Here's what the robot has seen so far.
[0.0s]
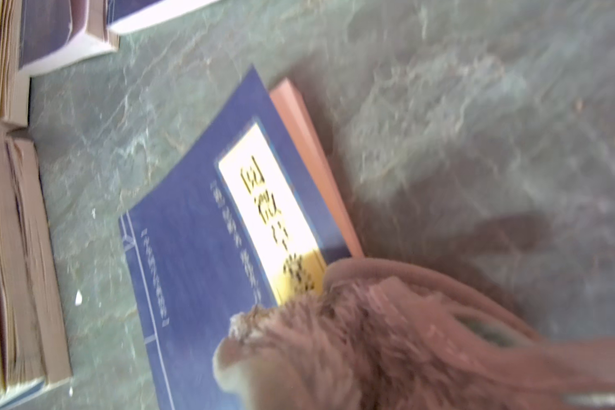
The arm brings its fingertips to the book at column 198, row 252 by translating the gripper 8 cm to the left, 1 cm up and 6 cm forward.
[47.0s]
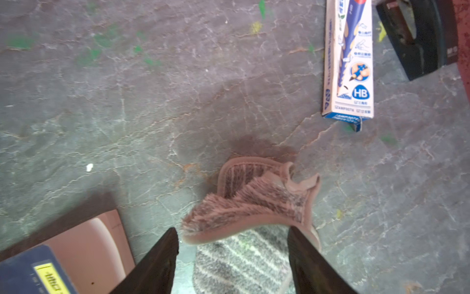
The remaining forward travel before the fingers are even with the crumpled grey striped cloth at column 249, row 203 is 3 cm.
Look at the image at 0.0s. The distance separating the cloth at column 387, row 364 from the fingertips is 3 cm.
